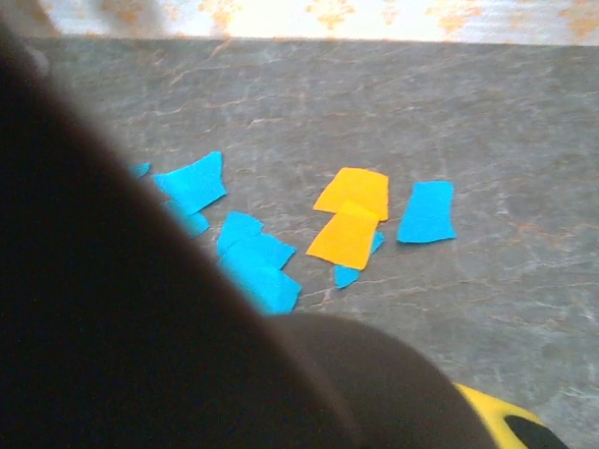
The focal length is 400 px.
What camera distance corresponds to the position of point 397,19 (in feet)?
1.541

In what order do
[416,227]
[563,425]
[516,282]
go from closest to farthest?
[563,425]
[516,282]
[416,227]

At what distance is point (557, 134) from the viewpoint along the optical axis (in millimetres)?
377

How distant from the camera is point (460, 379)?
0.892ft

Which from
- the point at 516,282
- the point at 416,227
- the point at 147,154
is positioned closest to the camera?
the point at 516,282

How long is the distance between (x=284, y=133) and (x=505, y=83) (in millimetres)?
247

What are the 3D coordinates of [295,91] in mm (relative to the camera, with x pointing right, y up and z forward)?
(-4, 153, 456)

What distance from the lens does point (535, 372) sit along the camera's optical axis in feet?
0.880

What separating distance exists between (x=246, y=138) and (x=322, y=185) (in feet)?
0.347

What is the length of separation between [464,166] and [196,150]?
0.890 feet

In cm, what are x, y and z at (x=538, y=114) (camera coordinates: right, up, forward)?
(24.3, 11.2, 39.4)

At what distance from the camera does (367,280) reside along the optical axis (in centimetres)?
32.0

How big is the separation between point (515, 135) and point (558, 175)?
0.188ft

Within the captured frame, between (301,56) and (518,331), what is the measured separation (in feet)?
1.272

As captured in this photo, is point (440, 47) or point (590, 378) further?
point (440, 47)

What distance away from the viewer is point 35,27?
59.6 centimetres

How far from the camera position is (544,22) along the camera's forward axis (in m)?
0.435

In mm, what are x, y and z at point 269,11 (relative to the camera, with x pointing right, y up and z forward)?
(-38, 268, 498)

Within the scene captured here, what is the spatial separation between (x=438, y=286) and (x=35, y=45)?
0.643 meters

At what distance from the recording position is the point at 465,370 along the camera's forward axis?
0.275 metres

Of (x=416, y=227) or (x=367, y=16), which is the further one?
(x=367, y=16)

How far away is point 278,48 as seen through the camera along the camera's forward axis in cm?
50.7
